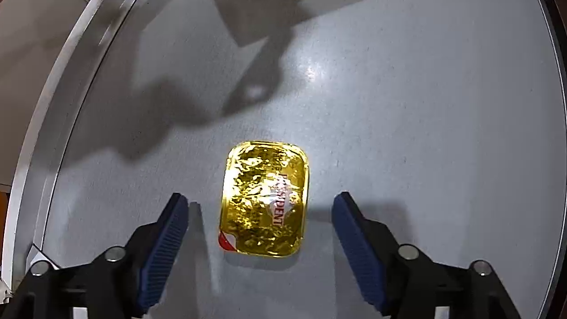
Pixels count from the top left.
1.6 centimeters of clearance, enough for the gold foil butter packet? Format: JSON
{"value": false}
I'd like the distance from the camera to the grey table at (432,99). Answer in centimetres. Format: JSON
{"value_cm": 13.1}
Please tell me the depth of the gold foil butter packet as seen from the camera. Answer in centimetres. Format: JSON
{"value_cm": 11.2}
